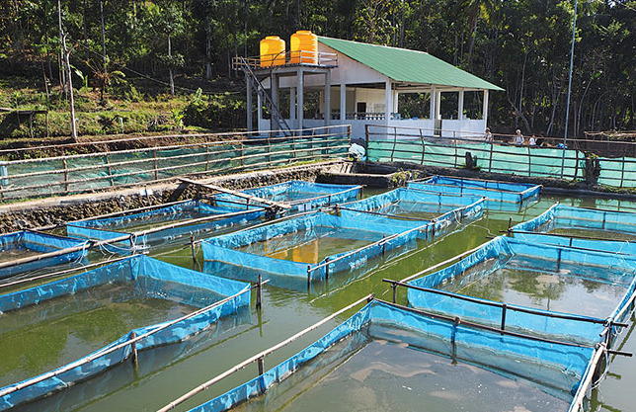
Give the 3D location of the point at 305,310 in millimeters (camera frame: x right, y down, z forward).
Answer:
(-219, 1860, 9109)

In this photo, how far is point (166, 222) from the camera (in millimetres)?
14539

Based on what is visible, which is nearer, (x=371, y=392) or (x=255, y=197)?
(x=371, y=392)

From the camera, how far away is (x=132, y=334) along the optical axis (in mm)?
6949

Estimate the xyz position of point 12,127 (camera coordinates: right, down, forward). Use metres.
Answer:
(-16.42, -4.19, 27.55)

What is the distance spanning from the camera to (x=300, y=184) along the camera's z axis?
742 inches

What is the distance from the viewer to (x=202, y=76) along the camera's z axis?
164 feet

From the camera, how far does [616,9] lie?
4094 centimetres

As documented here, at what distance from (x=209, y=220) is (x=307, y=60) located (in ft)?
48.8

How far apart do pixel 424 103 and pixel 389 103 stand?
64.7 ft

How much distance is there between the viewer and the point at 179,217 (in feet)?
49.2

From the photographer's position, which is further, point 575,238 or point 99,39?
point 99,39

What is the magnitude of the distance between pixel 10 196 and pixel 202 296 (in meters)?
7.41

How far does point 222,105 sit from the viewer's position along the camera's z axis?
38.8m

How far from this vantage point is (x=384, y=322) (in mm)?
7879

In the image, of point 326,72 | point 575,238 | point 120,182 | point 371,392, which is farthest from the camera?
point 326,72

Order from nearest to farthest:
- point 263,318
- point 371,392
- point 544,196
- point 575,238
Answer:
point 371,392, point 263,318, point 575,238, point 544,196

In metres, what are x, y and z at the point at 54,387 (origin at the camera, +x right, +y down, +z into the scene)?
(-3.22, 2.23, 6.28)

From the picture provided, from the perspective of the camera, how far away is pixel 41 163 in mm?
14266

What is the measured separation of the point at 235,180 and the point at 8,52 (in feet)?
112

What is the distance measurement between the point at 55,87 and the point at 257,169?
26.8m

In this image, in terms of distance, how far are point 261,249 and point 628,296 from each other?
767 centimetres
